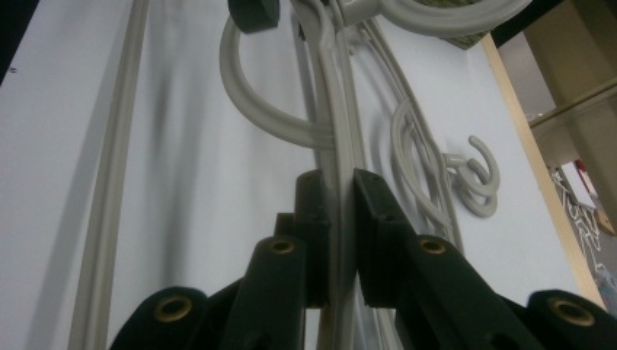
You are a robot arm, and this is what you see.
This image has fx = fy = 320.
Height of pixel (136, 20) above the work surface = 0in
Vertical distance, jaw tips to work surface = 4in
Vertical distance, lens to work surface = 7in
